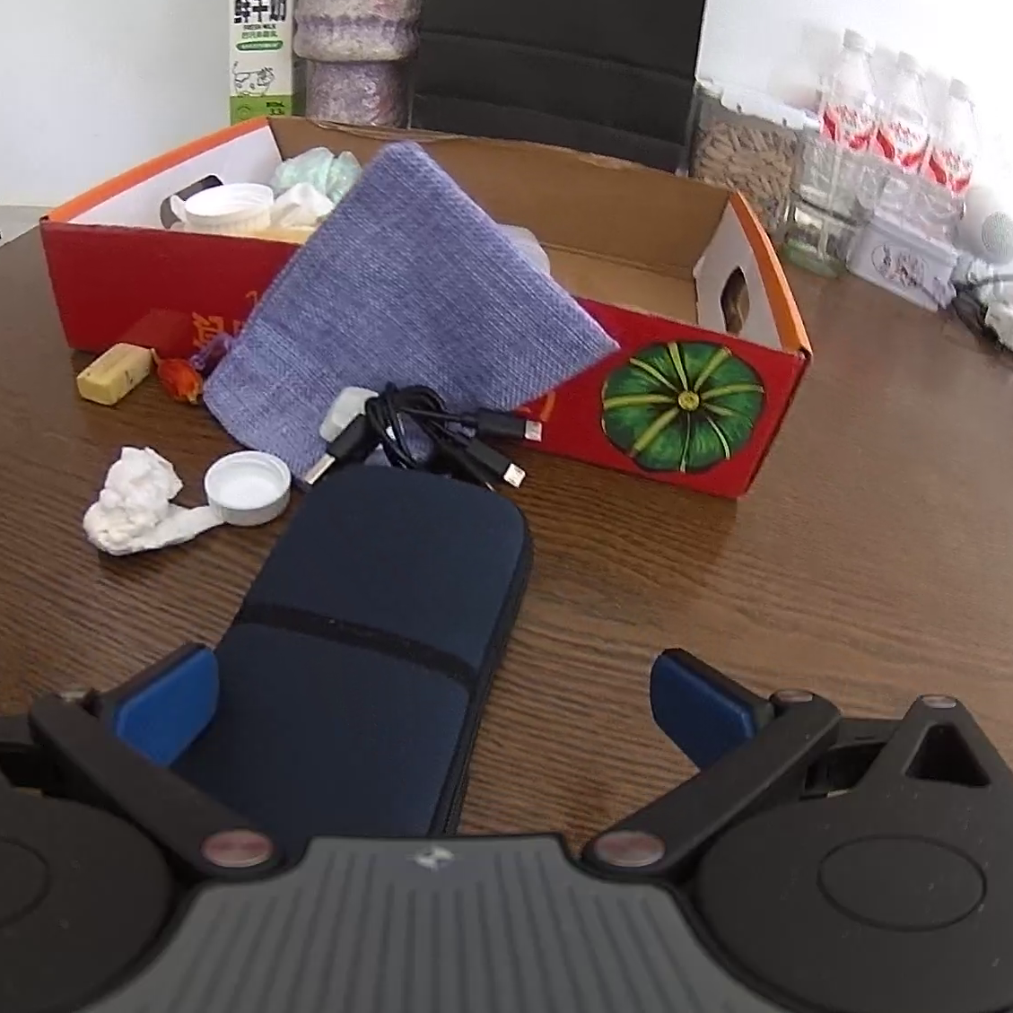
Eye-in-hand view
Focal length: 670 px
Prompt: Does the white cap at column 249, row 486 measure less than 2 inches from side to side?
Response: yes

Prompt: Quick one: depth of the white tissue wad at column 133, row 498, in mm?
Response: 200 millimeters

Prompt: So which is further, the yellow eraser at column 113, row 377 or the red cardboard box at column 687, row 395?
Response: the yellow eraser

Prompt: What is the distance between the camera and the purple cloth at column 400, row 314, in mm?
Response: 228 millimeters

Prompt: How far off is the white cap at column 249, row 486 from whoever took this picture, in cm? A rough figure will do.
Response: 22 centimeters

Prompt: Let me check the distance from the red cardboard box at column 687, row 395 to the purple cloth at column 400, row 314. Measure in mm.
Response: 105 millimeters

